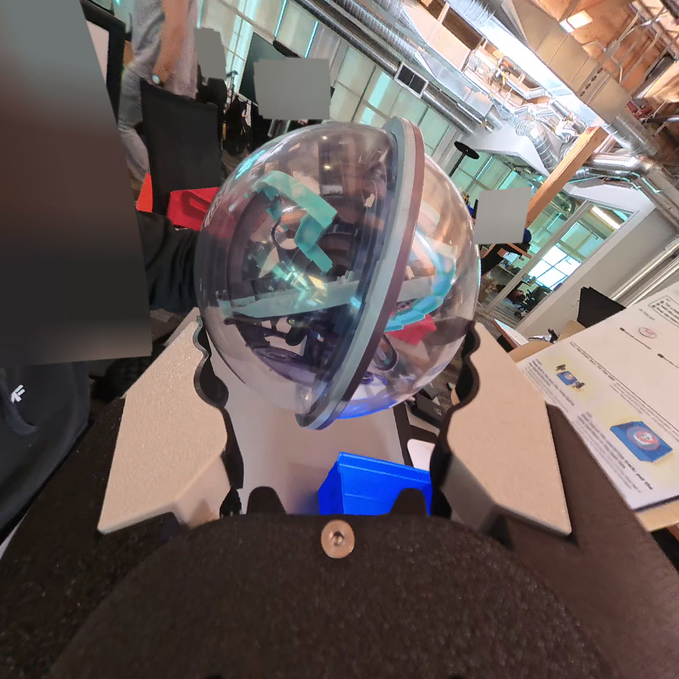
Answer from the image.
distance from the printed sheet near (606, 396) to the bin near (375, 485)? 41.5cm.
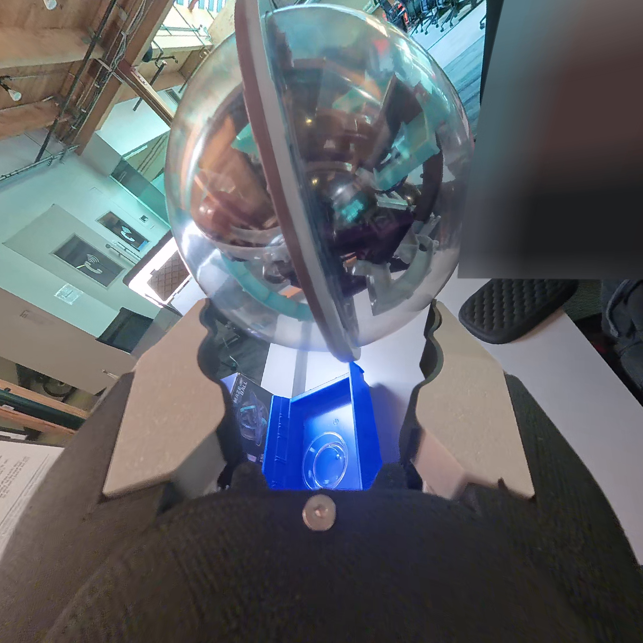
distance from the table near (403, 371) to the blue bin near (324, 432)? 22.0cm.
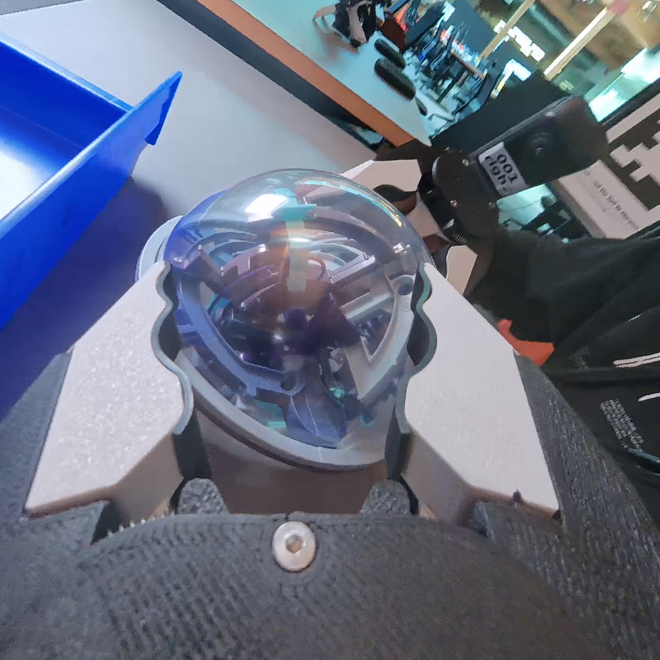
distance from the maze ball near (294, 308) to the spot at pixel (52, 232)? 13.2cm.
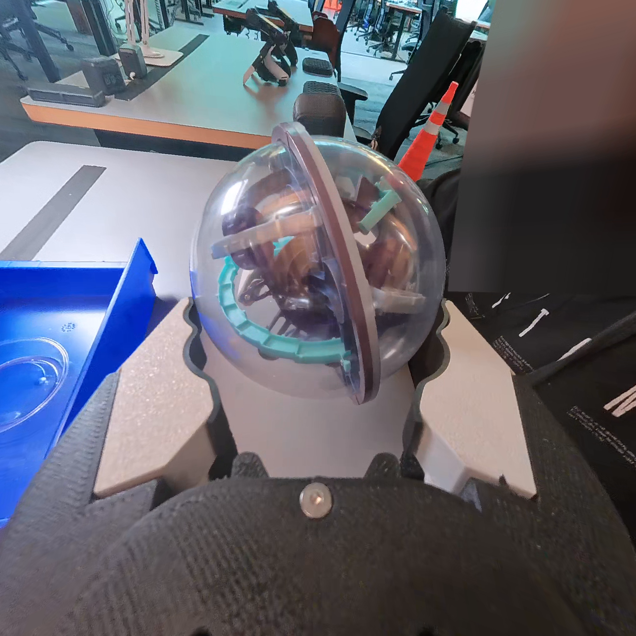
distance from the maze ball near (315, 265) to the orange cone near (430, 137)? 245.2cm.
